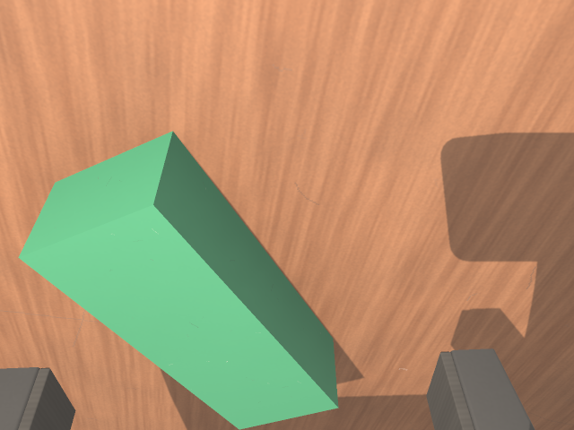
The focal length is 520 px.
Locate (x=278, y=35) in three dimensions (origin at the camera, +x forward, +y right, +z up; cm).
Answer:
(10.2, -0.2, 3.5)

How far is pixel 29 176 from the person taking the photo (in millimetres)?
127

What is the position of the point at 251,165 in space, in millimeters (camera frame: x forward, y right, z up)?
(125, -9, 12)

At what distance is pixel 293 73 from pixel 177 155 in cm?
3.2

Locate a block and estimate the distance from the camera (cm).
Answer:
(185, 284), 11.7 cm

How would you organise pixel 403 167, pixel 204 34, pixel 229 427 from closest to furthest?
pixel 204 34
pixel 403 167
pixel 229 427

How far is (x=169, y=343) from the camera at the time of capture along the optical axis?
0.134m

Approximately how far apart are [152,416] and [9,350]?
0.215 feet

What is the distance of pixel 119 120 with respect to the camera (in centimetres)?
11.6

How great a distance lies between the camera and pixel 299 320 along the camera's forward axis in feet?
0.502

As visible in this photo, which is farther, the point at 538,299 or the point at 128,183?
the point at 538,299

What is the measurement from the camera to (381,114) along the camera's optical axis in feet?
0.377

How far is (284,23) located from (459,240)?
0.256 ft

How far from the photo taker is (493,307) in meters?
0.165

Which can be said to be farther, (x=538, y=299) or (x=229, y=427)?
(x=229, y=427)

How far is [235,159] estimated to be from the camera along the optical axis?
0.124m

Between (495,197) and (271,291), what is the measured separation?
63 millimetres

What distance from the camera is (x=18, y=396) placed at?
0.104 meters
